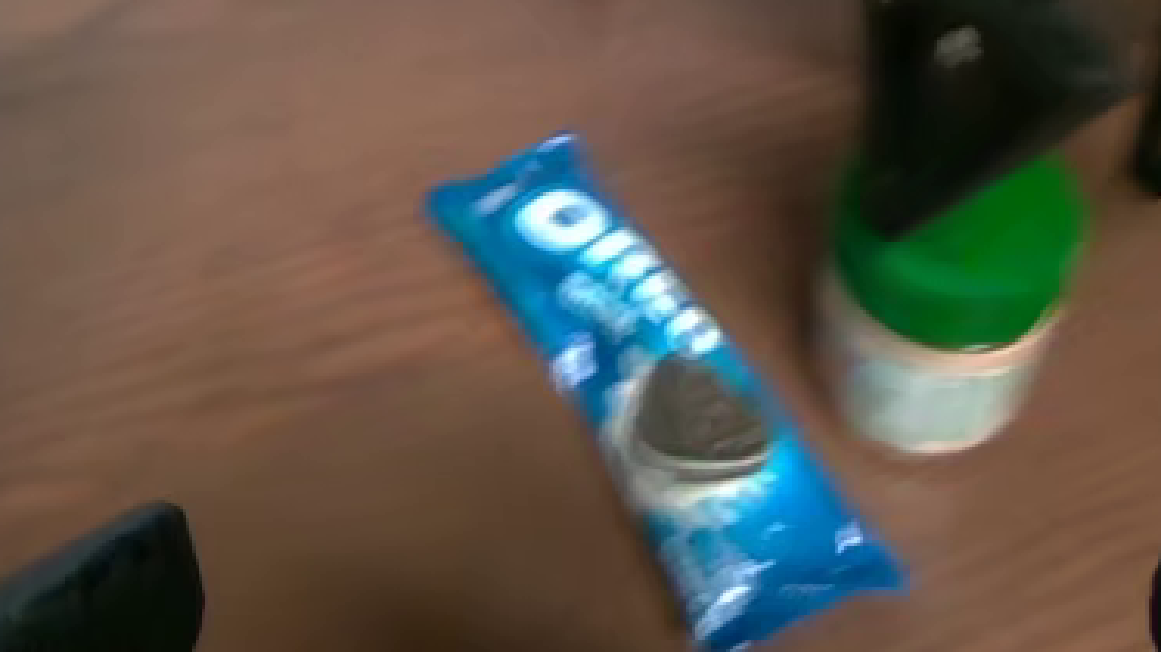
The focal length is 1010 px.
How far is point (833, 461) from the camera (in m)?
0.31
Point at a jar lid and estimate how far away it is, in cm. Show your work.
Position in the image: (960, 284)
Endpoints: (840, 265), (1078, 247)
Span in the image = √((1078 - 840)² + (265 - 247)²) = 239 px
Actual span ≈ 6.1 cm
Distance from the camera = focal length · actual span / span in the image = 1010 · 6.1 / 239 = 25.8 cm
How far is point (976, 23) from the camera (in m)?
0.18
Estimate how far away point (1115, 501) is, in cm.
30.0
